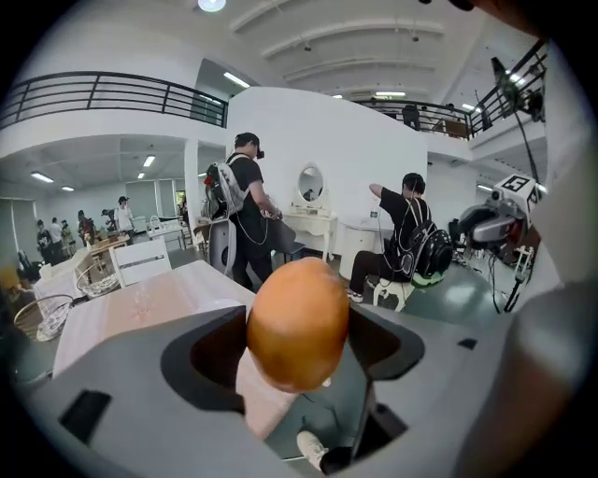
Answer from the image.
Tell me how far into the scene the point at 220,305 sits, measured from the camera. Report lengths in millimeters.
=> I'd say 358 mm.
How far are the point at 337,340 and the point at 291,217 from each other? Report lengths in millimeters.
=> Close to 2170 mm.
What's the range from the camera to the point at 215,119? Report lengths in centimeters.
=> About 265.9 cm from the camera.
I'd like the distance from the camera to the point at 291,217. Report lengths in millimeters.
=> Maybe 2202 mm.
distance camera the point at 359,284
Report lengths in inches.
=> The point at 359,284 sits about 52.3 in away.
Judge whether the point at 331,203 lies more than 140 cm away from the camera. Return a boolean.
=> true
